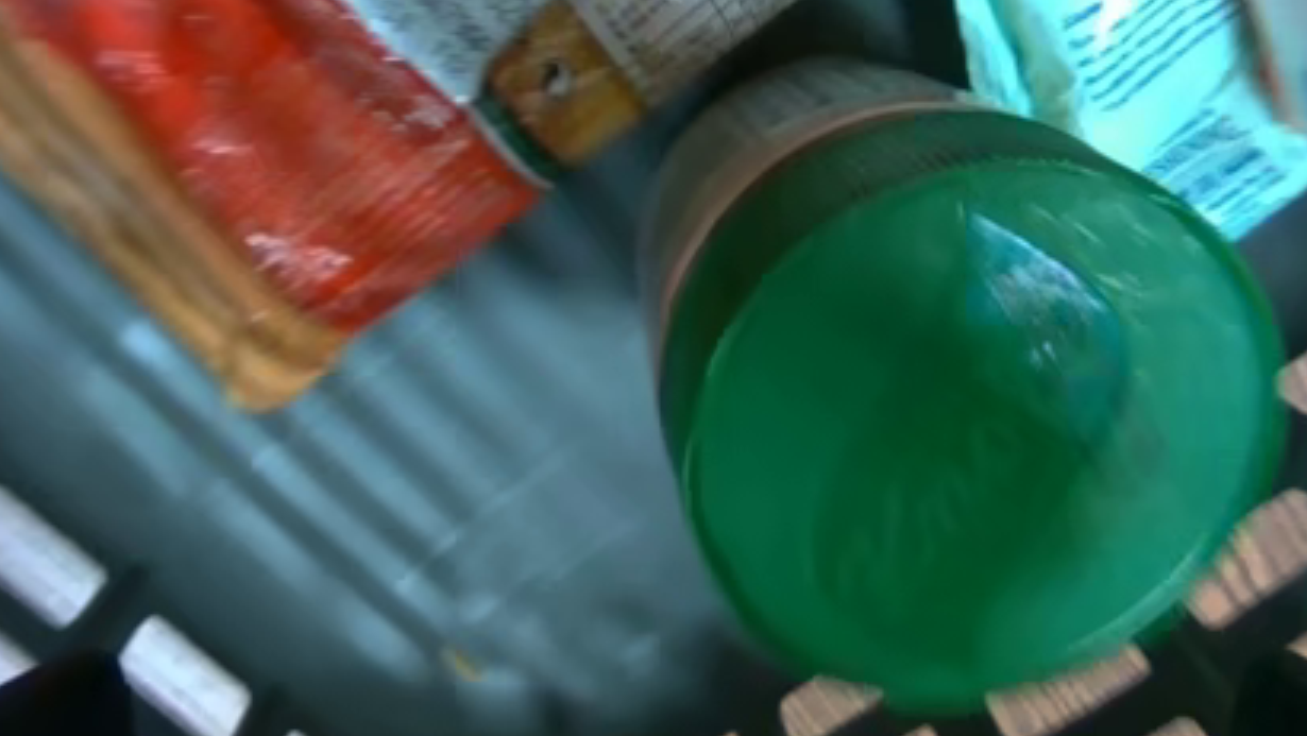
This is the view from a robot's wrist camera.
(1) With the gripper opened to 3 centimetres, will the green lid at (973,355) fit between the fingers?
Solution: No
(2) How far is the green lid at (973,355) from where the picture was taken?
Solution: Approx. 10.9 centimetres
